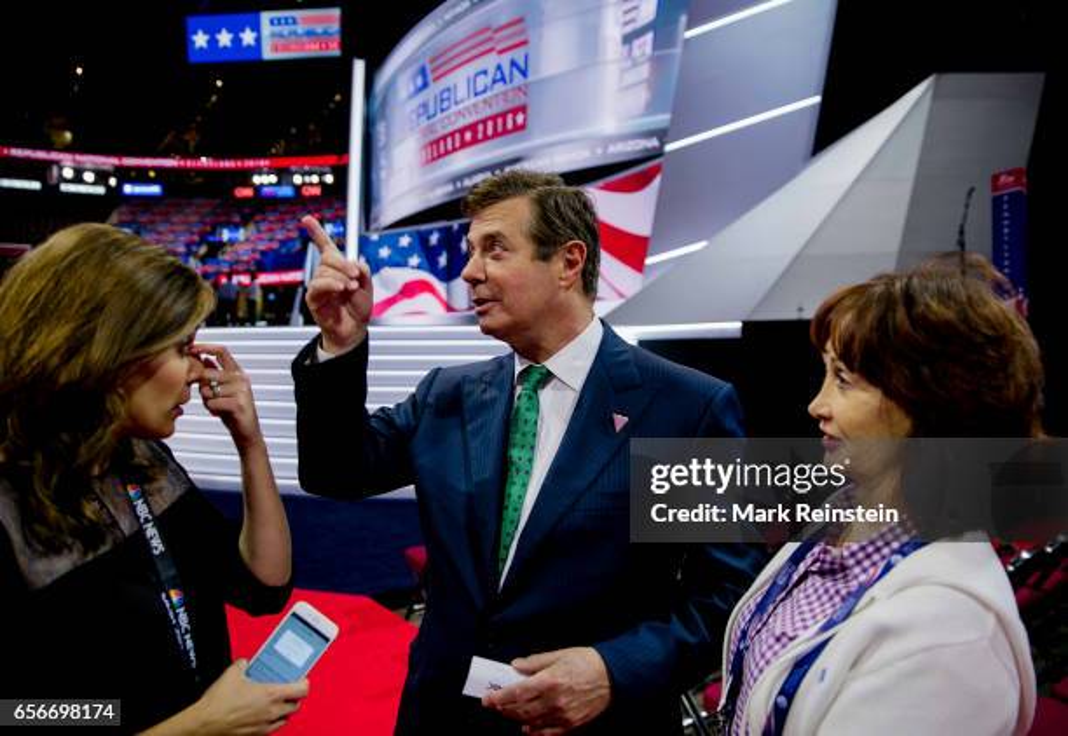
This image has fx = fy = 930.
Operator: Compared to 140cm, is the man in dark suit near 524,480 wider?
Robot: No
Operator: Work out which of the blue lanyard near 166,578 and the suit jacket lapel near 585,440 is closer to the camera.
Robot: The blue lanyard
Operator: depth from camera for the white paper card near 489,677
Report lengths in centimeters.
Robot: Approximately 114.5cm
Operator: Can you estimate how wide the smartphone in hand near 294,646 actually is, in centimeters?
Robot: Approximately 6.2cm
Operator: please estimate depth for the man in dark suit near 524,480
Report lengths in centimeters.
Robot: Approximately 128.0cm
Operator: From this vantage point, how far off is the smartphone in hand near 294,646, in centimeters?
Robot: Approximately 109.2cm
